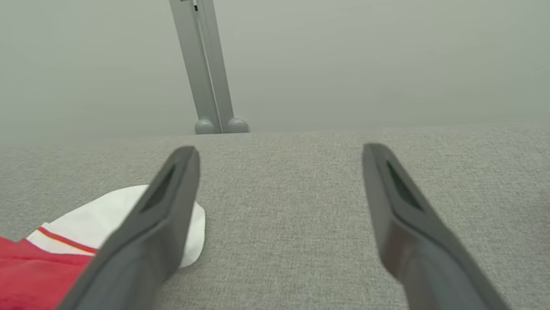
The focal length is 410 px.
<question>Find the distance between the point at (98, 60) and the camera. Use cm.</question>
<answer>It's 77 cm away.</answer>
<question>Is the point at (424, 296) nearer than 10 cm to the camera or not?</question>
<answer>Yes</answer>
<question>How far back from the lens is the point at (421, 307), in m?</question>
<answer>I'd estimate 0.07 m.</answer>
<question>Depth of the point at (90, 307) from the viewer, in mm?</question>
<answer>66 mm from the camera.</answer>
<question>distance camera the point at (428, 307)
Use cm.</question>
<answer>About 7 cm from the camera.</answer>
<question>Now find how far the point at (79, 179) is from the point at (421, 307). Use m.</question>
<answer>Approximately 0.40 m.</answer>
